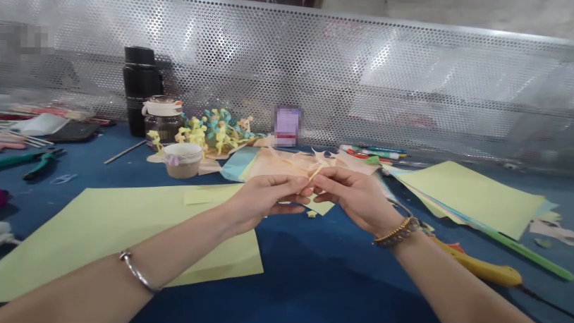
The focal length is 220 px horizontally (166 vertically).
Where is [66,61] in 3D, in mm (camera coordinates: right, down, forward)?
(-909, -542, 810)

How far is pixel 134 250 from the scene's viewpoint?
8.55 inches

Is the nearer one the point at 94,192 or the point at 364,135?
the point at 94,192

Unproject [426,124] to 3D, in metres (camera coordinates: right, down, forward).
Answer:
(0.483, -0.172, 0.766)

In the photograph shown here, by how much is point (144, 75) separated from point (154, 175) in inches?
14.10

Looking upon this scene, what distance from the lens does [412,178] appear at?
1.888ft

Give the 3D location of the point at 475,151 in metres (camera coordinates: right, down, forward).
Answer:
(0.736, -0.058, 0.893)

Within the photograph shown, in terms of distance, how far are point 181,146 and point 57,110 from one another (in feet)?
1.846

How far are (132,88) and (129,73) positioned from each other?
0.164 feet

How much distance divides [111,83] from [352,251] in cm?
111.5

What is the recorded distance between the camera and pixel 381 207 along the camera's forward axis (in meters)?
0.274

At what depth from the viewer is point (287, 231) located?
351 mm

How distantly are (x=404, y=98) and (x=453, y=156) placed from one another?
343mm

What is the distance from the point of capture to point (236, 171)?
1.605 feet

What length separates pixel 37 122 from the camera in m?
0.554

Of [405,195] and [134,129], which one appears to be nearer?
[405,195]

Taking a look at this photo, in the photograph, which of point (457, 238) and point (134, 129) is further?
point (134, 129)

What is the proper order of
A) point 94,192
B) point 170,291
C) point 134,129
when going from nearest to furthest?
point 170,291 → point 94,192 → point 134,129

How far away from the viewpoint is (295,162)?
57.9cm

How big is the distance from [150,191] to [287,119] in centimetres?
43.0

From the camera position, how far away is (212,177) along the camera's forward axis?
46.0 centimetres

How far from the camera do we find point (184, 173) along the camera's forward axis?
442 mm

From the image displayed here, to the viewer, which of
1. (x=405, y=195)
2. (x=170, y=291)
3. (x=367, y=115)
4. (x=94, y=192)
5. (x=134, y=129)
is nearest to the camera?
(x=170, y=291)
